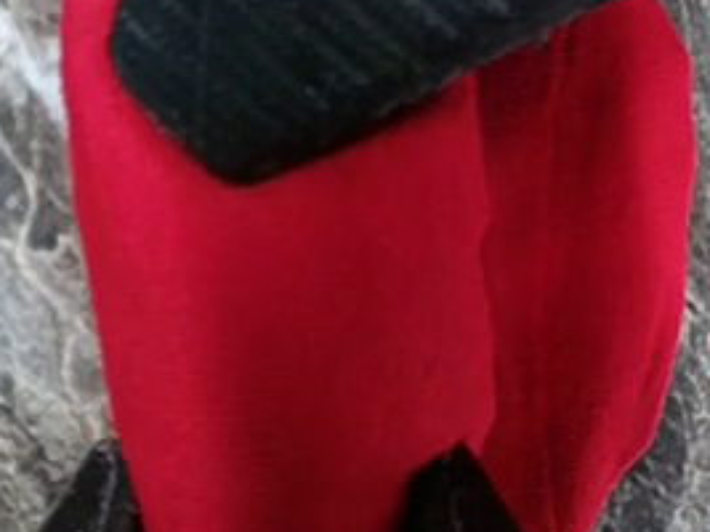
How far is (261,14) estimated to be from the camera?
62 mm

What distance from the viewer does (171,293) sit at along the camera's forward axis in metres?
0.069

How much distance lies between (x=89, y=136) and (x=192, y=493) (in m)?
0.030

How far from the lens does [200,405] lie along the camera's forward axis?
70 mm

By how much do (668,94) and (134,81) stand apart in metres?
0.065

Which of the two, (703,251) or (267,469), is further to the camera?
(703,251)

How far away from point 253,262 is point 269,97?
0.043 feet

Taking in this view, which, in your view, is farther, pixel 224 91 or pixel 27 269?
pixel 27 269

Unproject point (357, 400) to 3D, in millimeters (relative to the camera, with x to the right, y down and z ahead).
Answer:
(0, 11, 75)

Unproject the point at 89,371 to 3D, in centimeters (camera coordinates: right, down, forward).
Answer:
(-2.7, 1.1, 9.1)

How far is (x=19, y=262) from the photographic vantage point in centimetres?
8.7

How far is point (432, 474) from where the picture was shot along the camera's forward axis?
2.95 inches

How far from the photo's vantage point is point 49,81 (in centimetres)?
8.6

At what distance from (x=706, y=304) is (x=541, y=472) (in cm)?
3.3

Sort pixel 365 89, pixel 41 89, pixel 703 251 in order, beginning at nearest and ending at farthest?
1. pixel 365 89
2. pixel 41 89
3. pixel 703 251

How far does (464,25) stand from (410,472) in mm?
39

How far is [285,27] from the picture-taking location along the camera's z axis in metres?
0.062

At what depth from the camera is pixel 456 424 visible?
83 mm

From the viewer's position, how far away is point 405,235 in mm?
74

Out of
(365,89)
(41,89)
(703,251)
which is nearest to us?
(365,89)

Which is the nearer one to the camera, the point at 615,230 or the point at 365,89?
the point at 365,89

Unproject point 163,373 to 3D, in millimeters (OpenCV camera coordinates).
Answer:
(-15, 9, 70)
